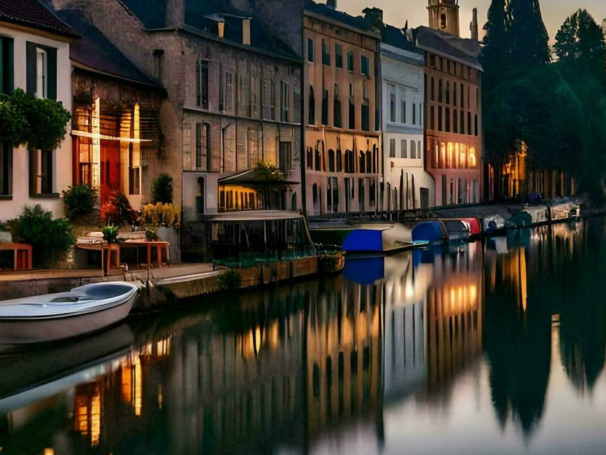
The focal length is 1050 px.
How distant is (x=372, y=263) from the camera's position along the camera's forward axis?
4323 centimetres

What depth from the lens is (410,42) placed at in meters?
73.5

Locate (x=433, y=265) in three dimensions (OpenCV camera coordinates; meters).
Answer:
(5.36, 1.55, 43.85)

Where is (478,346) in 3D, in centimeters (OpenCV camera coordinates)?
(377, 257, 2296)

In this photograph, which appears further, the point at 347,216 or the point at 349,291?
the point at 347,216

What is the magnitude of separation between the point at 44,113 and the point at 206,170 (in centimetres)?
1300

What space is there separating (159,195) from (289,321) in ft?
39.0

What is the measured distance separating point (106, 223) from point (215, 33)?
13.2 metres

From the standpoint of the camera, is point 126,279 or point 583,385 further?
point 126,279

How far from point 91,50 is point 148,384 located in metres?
19.8

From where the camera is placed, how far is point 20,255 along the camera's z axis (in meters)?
24.6

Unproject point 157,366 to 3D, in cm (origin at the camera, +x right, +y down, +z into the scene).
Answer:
(-269, 257, 1943)

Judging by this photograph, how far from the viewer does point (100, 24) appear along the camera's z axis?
125 ft

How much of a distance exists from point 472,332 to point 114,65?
54.9 ft

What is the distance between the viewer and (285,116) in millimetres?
49202

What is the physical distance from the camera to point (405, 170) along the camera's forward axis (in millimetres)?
69311

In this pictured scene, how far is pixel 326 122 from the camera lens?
54.7 metres

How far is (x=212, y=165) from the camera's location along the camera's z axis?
132 feet

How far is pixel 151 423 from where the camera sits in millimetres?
15214

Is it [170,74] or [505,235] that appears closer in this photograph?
[170,74]

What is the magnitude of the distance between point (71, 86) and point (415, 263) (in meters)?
18.9

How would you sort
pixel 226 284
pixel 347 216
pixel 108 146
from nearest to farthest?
pixel 226 284
pixel 108 146
pixel 347 216

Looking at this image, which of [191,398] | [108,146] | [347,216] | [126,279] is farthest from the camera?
[347,216]
